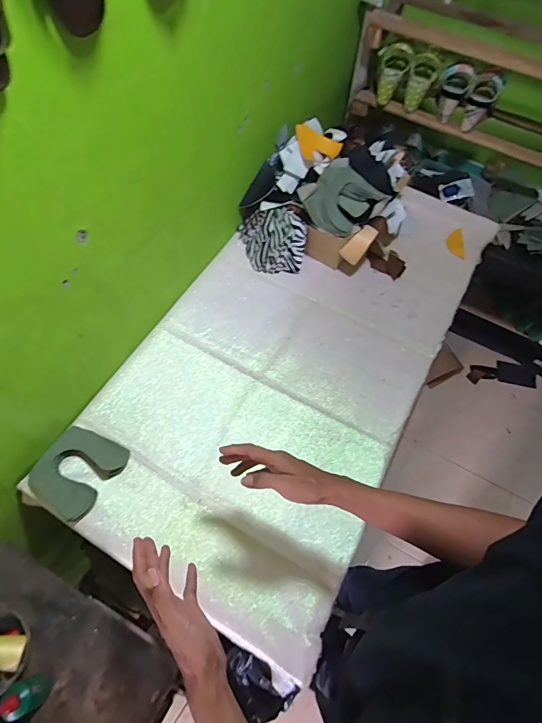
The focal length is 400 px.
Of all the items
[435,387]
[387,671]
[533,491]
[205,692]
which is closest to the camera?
[387,671]

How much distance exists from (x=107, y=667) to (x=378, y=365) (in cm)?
76.1

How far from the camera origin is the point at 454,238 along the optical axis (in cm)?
108.3

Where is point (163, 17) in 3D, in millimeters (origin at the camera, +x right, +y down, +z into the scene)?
(-145, -467, 537)

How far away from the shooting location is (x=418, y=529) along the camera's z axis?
18.83 inches

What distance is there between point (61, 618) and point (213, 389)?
0.48 meters

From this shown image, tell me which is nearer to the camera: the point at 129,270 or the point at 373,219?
the point at 129,270

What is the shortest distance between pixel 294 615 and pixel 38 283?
2.208ft

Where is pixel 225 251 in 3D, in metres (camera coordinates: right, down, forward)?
(-0.121, -0.292, 1.056)

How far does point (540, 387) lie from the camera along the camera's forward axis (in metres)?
1.72

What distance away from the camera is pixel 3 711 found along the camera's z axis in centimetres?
53.6

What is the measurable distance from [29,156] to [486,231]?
3.583ft

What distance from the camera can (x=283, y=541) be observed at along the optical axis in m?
0.74

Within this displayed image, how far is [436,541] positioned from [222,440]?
46.4 cm

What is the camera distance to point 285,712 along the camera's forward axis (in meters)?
1.15

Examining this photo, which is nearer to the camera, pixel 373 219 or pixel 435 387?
pixel 373 219

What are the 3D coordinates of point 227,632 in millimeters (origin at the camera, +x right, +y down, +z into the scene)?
(-73, 455, 665)

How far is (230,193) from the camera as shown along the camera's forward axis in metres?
0.96

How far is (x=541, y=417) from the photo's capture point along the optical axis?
1.64m

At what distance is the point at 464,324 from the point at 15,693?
1.84 meters

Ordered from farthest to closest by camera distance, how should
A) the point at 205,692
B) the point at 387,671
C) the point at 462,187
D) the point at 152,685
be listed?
the point at 462,187 → the point at 152,685 → the point at 205,692 → the point at 387,671

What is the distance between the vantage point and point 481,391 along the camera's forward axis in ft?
5.58

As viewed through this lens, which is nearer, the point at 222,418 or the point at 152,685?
the point at 152,685
